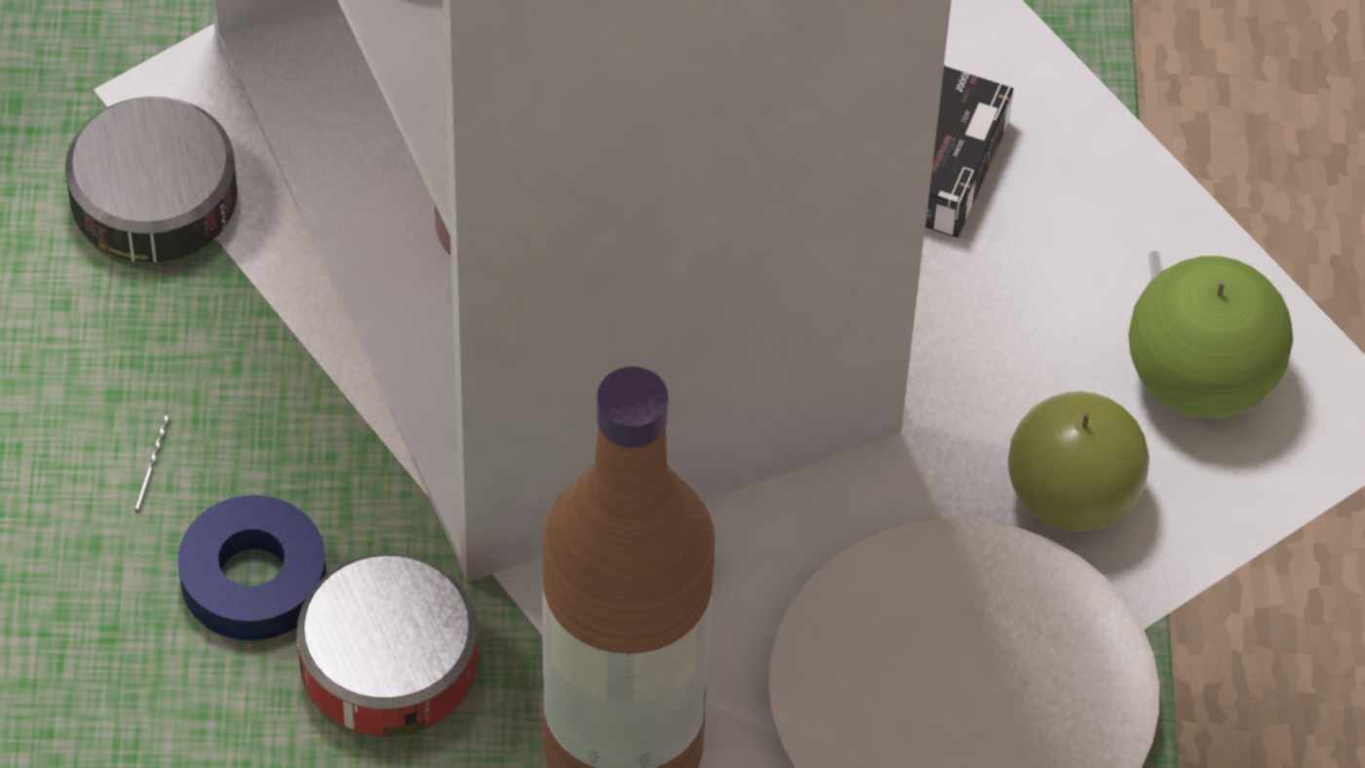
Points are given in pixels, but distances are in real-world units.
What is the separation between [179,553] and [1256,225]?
142.8cm

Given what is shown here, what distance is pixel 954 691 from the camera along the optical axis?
2228 mm

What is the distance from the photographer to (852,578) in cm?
225.0

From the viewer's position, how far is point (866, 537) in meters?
2.28

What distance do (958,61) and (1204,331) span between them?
0.25 meters

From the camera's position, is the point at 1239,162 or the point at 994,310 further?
the point at 1239,162

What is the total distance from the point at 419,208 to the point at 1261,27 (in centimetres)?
136.3

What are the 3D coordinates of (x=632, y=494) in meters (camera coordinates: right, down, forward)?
(-0.021, 0.047, 1.998)

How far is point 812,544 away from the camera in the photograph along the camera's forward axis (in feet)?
7.47

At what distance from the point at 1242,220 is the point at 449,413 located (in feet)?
4.29

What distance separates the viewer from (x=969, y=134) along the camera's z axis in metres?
2.38

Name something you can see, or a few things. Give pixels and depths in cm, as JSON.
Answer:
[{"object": "can", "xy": [387, 644], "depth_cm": 220.0}]

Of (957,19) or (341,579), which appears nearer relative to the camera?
(341,579)

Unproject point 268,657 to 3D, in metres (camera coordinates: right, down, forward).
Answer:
(-0.198, 0.131, 2.235)

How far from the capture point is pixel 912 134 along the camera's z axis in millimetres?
2096

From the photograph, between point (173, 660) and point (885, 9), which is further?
point (173, 660)

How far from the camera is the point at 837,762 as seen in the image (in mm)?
2197

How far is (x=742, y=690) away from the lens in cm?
223.0
